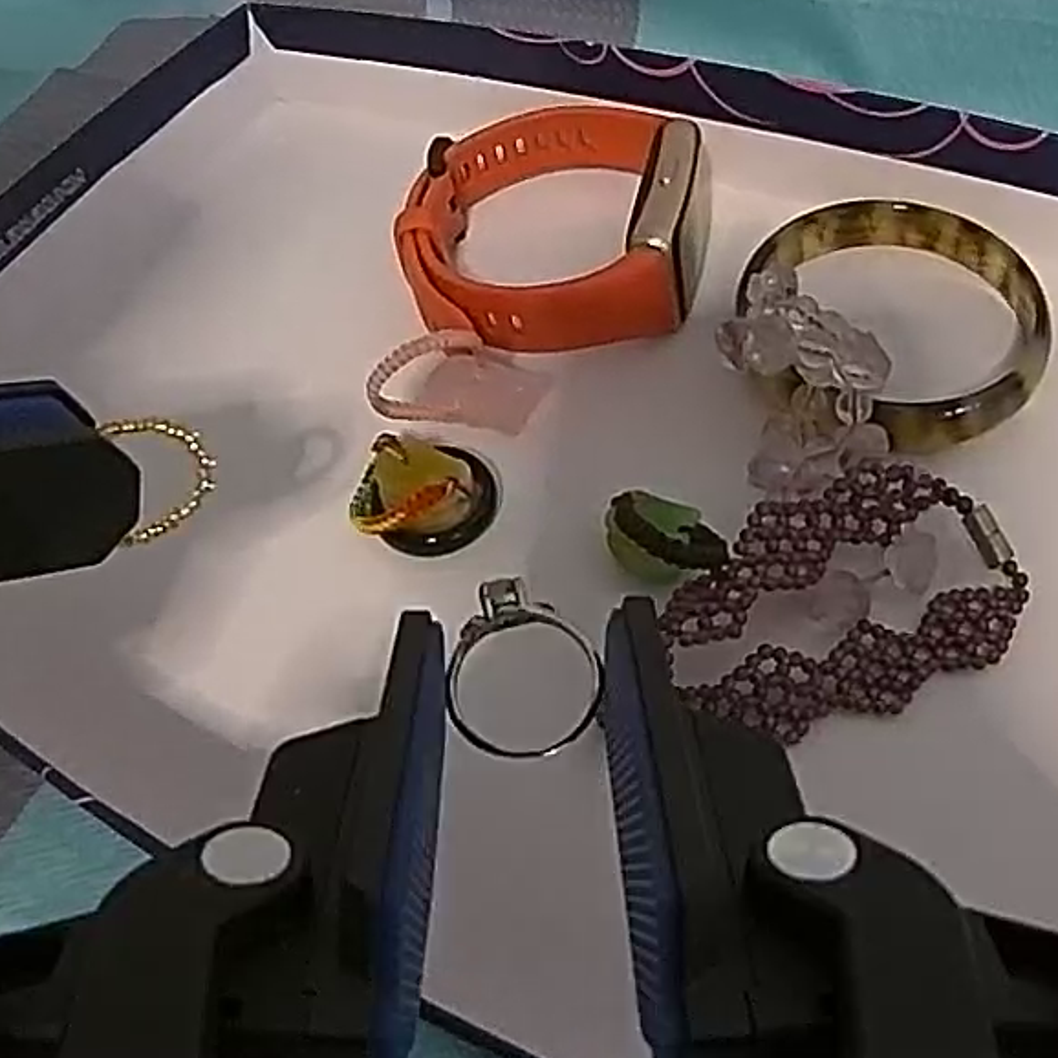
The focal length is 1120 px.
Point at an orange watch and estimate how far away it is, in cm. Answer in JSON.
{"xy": [637, 295], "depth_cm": 20.7}
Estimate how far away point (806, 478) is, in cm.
17.5
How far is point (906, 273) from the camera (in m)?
0.220
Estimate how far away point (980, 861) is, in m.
0.138
